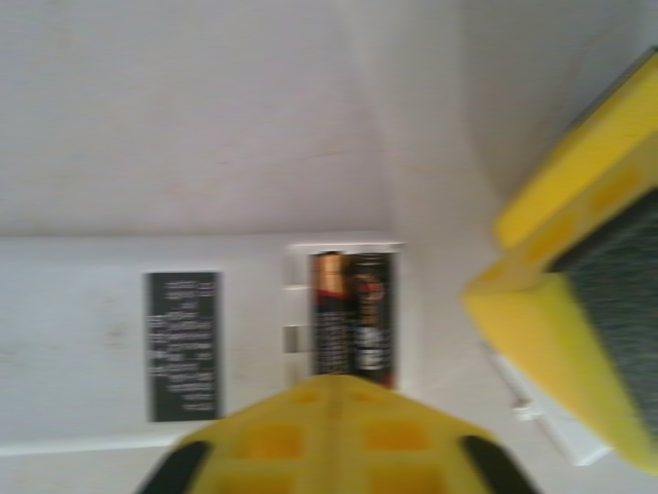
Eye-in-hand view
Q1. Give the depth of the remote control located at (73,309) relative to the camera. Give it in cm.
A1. 9.8 cm

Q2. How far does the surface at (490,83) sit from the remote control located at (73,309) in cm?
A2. 13.0 cm

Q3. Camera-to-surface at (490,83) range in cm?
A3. 12.1 cm

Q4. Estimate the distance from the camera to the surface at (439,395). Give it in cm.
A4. 12.4 cm

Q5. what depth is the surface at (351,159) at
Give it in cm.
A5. 11.9 cm

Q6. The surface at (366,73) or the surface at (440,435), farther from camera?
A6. the surface at (366,73)

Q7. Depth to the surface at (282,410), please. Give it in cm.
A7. 7.3 cm

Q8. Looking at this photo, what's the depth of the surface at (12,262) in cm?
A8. 9.6 cm

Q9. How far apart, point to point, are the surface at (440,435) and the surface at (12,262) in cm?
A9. 10.3 cm

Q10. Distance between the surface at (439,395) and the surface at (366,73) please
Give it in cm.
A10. 9.9 cm

